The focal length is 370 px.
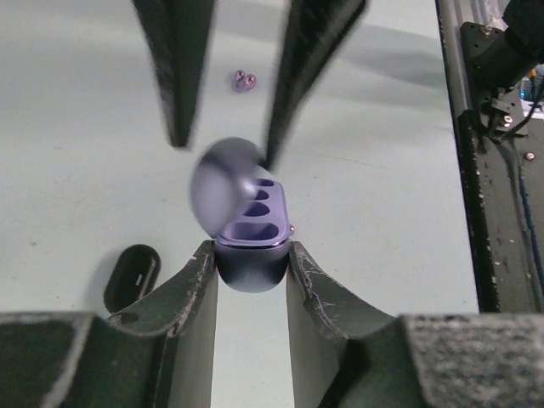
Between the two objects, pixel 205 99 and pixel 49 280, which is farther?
pixel 205 99

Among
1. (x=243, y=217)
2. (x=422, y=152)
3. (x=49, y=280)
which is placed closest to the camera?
(x=243, y=217)

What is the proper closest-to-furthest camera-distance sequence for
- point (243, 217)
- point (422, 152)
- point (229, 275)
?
1. point (229, 275)
2. point (243, 217)
3. point (422, 152)

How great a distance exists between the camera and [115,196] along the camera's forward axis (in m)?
0.367

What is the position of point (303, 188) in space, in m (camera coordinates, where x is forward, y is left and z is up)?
(0.412, -0.034, 0.018)

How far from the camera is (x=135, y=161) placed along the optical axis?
0.387 m

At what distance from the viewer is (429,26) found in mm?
566

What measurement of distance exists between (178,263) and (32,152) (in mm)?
193

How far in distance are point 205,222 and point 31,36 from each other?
44.8 centimetres

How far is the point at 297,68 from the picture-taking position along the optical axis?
0.109 m

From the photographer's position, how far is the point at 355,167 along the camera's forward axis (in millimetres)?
437

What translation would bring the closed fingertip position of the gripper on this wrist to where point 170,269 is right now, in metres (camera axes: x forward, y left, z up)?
(0.200, 0.091, -0.044)

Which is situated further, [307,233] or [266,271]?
[307,233]

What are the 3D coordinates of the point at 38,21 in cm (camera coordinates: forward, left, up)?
(43.5, 28.6, 22.4)

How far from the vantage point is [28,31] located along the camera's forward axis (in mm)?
427

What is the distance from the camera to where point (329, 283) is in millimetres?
99

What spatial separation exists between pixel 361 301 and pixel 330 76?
44.8cm

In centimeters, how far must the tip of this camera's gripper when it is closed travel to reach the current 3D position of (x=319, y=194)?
27.2

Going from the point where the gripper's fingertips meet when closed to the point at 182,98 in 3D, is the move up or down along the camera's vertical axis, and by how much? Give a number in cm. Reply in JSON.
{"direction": "up", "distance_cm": 5.6}

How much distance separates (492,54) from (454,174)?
0.607 ft

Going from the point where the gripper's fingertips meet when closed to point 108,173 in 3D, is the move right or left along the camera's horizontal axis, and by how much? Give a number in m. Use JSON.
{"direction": "left", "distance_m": 0.164}

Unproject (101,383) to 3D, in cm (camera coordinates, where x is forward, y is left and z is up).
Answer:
(3.0, 1.5, -1.5)

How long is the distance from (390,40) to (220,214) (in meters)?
0.512

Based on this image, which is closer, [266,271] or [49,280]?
[266,271]

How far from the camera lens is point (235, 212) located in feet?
0.424

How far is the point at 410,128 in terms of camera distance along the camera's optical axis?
47.7 centimetres

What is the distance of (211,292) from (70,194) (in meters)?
0.327
